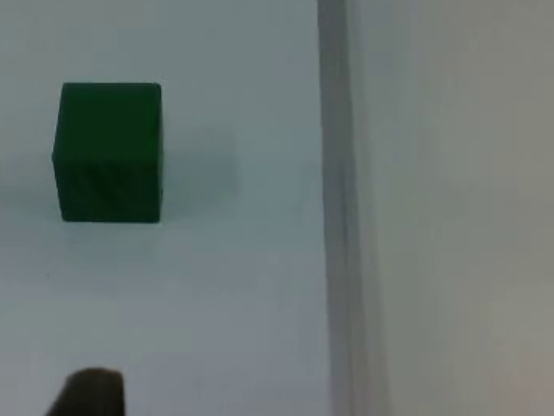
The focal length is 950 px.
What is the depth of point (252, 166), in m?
0.49
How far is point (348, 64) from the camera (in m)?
0.54
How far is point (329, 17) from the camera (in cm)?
56.6
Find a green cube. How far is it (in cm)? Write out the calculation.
Location: (110, 129)
Edges: (107, 83), (107, 221)
Span in the image = 221 - 83 = 138 px
True span ≈ 6.8 cm
Depth = focal length · true span / span in the image = 950 · 6.8 / 138 = 46.8 cm
